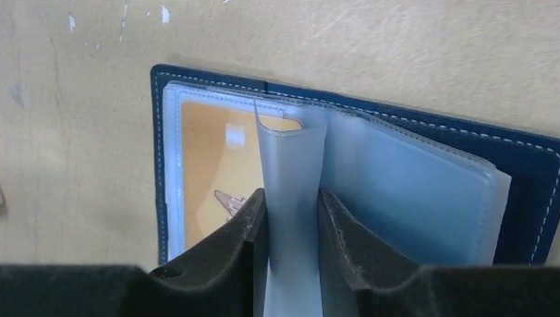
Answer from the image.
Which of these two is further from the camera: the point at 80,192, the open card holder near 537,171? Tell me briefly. I'd go with the point at 80,192.
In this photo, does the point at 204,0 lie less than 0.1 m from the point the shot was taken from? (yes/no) No.
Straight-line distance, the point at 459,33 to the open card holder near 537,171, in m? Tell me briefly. They're about 0.045 m apart.
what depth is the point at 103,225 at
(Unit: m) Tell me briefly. It's about 0.248 m away.
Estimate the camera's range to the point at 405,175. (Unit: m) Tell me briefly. Roughly 0.114 m from the viewpoint.
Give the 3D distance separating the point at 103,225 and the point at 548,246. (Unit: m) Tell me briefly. 0.229 m
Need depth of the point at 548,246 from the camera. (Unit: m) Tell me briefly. 0.114 m, roughly.
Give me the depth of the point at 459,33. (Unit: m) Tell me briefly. It's about 0.114 m away.
